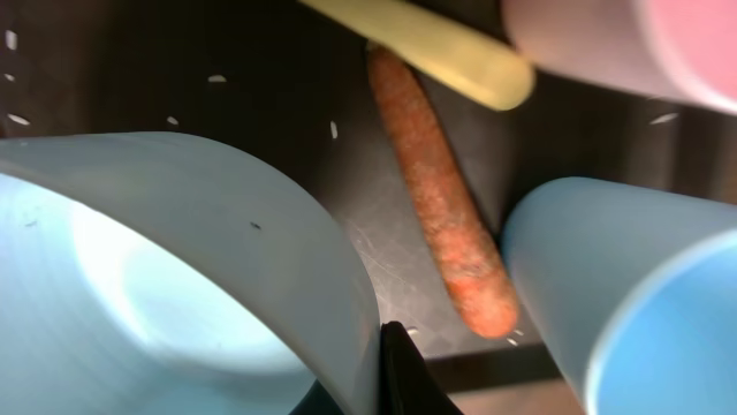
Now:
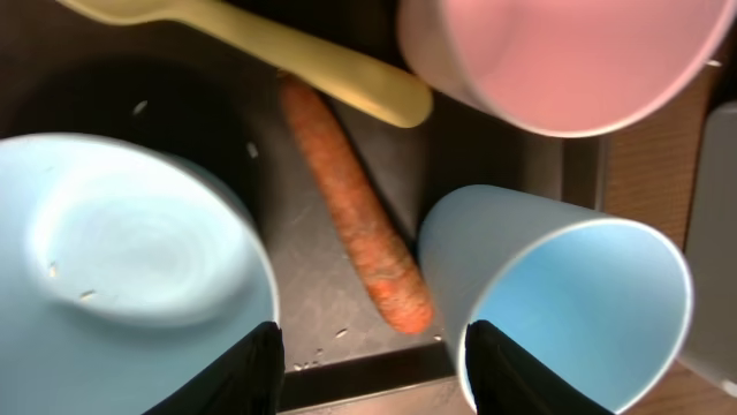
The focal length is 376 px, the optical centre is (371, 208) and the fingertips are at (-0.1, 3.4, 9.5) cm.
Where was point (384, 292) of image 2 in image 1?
[467, 290]
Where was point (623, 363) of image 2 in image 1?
out of view
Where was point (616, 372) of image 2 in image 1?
out of view
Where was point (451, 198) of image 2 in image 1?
[546, 192]
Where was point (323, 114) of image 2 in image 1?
[415, 92]
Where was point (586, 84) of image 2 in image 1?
out of view
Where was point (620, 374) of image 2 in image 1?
out of view
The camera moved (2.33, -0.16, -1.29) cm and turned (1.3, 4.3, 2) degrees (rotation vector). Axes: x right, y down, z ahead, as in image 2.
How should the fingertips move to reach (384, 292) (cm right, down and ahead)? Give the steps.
Match in image 1: (467, 290)
Lens distortion: small
Corrected for the turn = (467, 290) rotated by (-1.3, -4.3, -2) degrees = (441, 295)
Disparity in x = 441 - 384 = 57 px
Pixels from centre = 441 - 371 = 70 px
Depth = (focal length * move right - pixels from centre * move ahead) / disparity = (376 * 2.33 - 70 * (-1.29)) / 57 = (876.08 - (-90.3)) / 57 = 966.38 / 57 = 17.0 cm
Right of the camera = (x - centre x) * depth / focal length = (384 - 371) * 17.0 / 376 = 0.6 cm
Down from the camera = (y - centre y) * depth / focal length = (292 - 208) * 17.0 / 376 = 3.8 cm
Offset = (right, down, depth) - fingertips = (0.6, 3.8, 17.0) - (-0.1, 3.4, 9.5) = (0.7, 0.4, 7.5) cm
Between the fingers? no
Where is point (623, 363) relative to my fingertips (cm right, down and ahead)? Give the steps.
Match in image 1: out of view, so can't triangulate
Depth: about 12.9 cm
Right of the camera: about 8.8 cm
Down from the camera: about 5.4 cm
Offset = (right, down, depth) - fingertips = (8.8, 5.4, 12.9) - (-0.1, 3.4, 9.5) = (8.9, 2.0, 3.4) cm
Between the fingers? no
